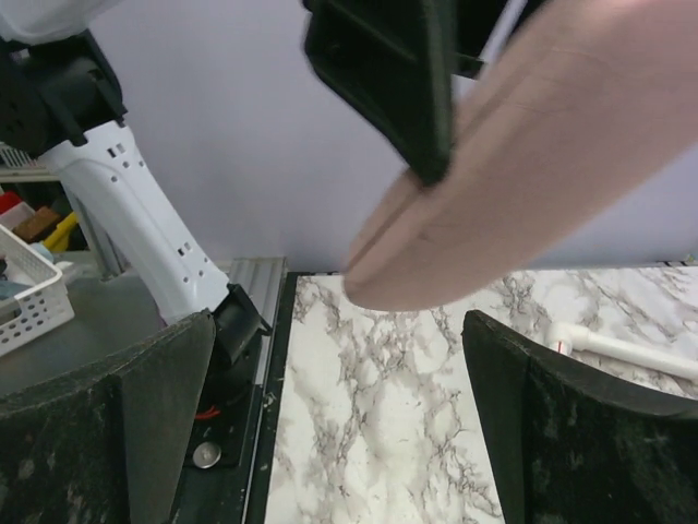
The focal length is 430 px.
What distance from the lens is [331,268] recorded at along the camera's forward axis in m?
0.780

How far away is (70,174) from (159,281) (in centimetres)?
11.9

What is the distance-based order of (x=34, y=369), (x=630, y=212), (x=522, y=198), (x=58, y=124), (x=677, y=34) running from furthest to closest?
(x=630, y=212) → (x=34, y=369) → (x=58, y=124) → (x=522, y=198) → (x=677, y=34)

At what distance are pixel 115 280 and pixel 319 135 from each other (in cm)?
42.5

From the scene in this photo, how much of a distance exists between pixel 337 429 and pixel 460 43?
0.418m

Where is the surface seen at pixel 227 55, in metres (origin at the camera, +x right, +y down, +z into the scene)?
(-0.168, -0.282, 0.570)

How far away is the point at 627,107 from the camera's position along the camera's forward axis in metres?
0.097

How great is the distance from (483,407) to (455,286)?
44 millimetres

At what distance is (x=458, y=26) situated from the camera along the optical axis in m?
0.191

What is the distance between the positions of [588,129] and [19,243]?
81.1 cm

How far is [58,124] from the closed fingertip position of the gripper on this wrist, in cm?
31.2

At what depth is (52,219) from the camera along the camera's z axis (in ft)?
6.765

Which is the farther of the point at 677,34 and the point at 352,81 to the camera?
the point at 352,81

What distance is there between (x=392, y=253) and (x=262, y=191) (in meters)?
0.577

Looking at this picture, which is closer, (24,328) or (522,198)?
(522,198)

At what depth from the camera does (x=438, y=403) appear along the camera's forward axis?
514 millimetres

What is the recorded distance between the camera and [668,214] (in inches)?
29.08

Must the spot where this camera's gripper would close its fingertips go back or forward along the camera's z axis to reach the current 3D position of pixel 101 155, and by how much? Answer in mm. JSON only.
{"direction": "forward", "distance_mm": 207}

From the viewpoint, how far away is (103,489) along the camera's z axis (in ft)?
0.277

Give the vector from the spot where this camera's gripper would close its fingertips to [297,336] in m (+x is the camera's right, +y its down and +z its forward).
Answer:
(-0.073, 0.082, 0.461)

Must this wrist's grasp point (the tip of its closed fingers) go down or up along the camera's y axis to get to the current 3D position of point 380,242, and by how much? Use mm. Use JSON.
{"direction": "up", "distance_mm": 28}

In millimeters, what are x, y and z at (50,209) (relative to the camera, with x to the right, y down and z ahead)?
(-1489, -276, 2085)

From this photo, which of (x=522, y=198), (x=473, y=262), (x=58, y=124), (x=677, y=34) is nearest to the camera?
(x=677, y=34)

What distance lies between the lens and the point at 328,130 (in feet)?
2.083

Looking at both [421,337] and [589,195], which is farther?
[421,337]

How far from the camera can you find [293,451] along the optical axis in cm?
46.7

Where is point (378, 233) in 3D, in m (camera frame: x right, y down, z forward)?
(0.010, -0.012, 0.156)
